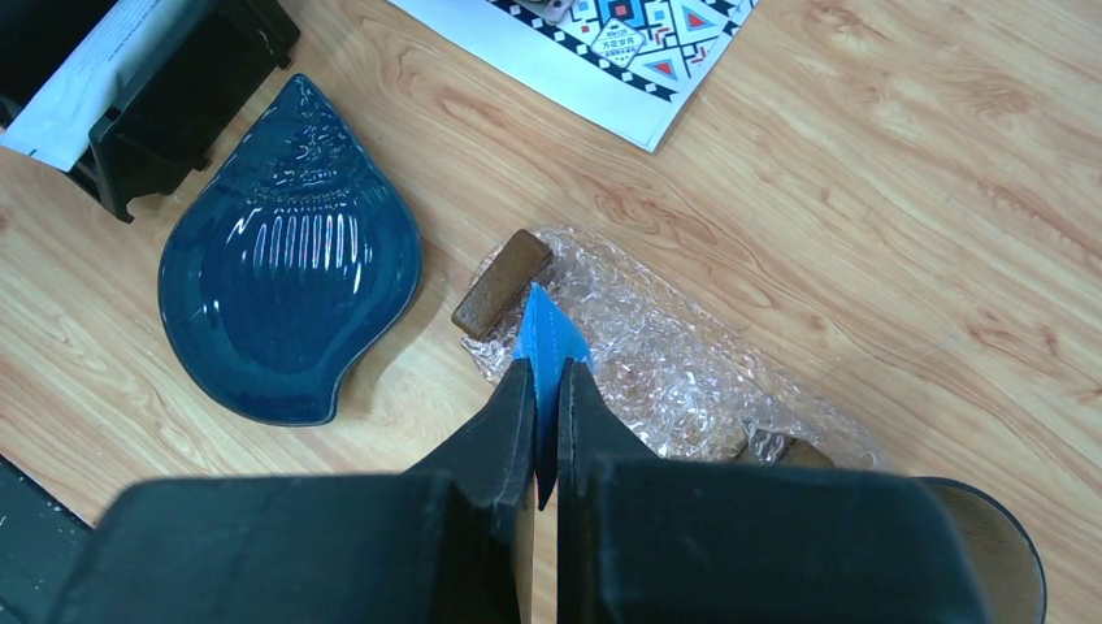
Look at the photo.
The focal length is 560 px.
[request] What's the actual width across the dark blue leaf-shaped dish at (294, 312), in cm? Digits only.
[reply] 14.6
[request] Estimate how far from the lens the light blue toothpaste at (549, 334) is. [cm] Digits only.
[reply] 12.0
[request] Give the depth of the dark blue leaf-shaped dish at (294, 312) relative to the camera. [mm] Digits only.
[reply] 342
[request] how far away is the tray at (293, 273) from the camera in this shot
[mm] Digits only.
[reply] 346
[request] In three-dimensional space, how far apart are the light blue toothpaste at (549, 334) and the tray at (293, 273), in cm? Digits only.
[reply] 27.7
